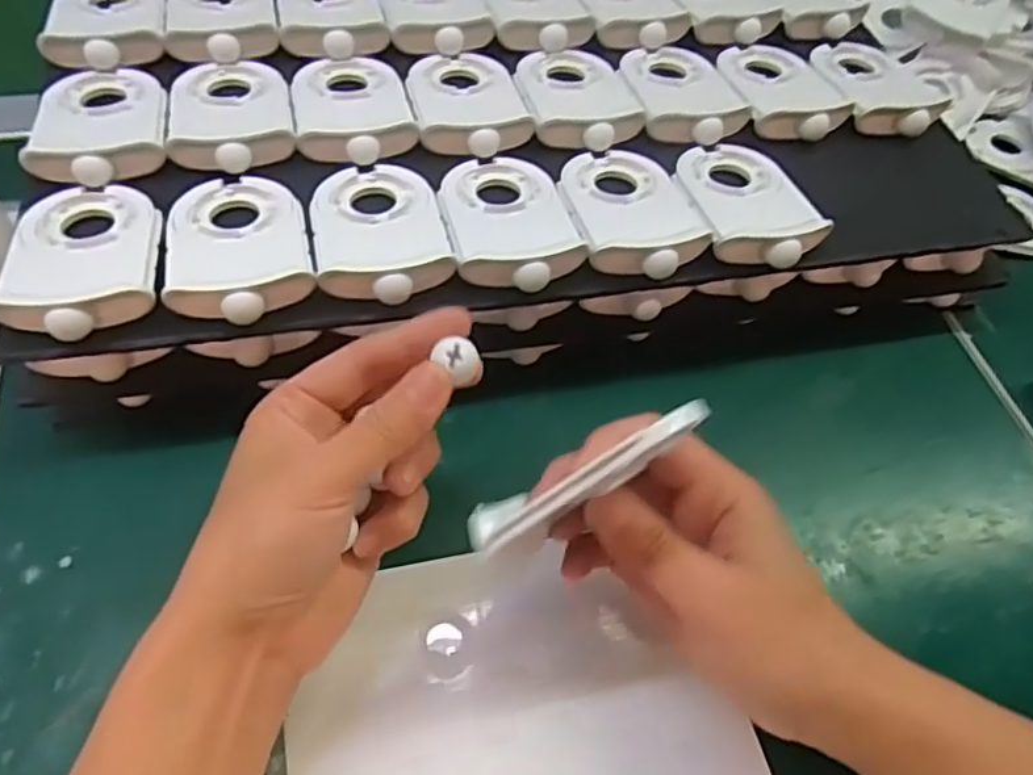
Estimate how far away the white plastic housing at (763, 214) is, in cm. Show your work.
Edges: (686, 151), (795, 264)
Actual span ≈ 7.7 cm
Span in the image = sqrt((795 - 686)^2 + (264 - 151)^2) = 157 px
Focal length ≈ 760 px
Depth = focal length * actual span / span in the image = 760 * 7.7 / 157 = 37.3 cm
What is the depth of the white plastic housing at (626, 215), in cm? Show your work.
Edges: (563, 168), (710, 243)
Actual span ≈ 7.9 cm
Span in the image = sqrt((710 - 563)^2 + (243 - 168)^2) = 165 px
Depth = focal length * actual span / span in the image = 760 * 7.9 / 165 = 36.4 cm
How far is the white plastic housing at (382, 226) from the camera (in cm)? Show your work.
Edges: (313, 243), (450, 243)
Actual span ≈ 6.2 cm
Span in the image = 450 - 313 = 137 px
Depth = focal length * actual span / span in the image = 760 * 6.2 / 137 = 34.4 cm
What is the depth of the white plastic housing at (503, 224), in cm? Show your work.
Edges: (448, 231), (578, 231)
Actual span ≈ 6.1 cm
Span in the image = 578 - 448 = 130 px
Depth = focal length * actual span / span in the image = 760 * 6.1 / 130 = 35.7 cm
